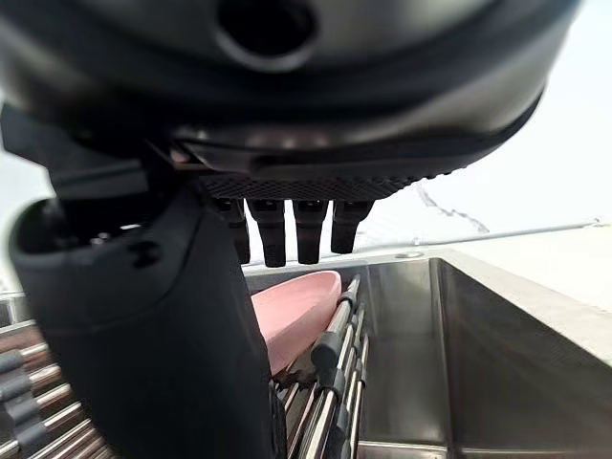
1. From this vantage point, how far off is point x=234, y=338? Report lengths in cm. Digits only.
6.7
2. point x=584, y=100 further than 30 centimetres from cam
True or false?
true
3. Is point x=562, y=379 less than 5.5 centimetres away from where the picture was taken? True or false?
false
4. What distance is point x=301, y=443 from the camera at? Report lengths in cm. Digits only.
10.1
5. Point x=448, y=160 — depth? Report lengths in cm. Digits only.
6.2
